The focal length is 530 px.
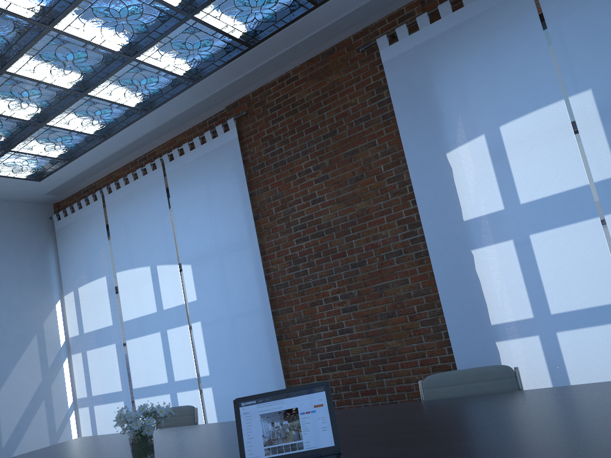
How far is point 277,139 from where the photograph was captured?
220 inches

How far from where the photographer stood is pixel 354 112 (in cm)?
507

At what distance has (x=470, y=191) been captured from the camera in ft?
14.2

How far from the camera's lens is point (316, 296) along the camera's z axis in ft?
17.3

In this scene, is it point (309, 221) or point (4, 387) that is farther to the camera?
point (4, 387)

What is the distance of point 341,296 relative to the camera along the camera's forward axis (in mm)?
5121

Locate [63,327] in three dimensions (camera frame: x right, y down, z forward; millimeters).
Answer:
(-3529, 1132, 7711)

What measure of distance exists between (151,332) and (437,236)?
3874mm

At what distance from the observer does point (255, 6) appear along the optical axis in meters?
4.40

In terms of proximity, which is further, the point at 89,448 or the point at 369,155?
the point at 369,155

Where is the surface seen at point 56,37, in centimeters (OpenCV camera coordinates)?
(-201, -172, 427)

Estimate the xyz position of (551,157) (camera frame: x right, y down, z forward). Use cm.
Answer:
(186, -70, 399)

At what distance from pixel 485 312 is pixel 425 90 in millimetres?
1957

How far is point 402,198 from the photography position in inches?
188

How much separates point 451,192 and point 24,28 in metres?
3.64

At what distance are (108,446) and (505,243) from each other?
10.8ft

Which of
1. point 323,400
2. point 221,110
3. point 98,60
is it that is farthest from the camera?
point 221,110

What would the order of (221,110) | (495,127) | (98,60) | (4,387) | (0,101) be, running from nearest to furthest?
(495,127), (98,60), (0,101), (221,110), (4,387)

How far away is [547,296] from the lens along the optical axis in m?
3.99

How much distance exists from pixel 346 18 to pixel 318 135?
3.62 feet

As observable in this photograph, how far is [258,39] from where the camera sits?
192 inches

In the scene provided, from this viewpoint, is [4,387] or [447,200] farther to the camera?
[4,387]

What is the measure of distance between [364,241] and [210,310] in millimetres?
2082
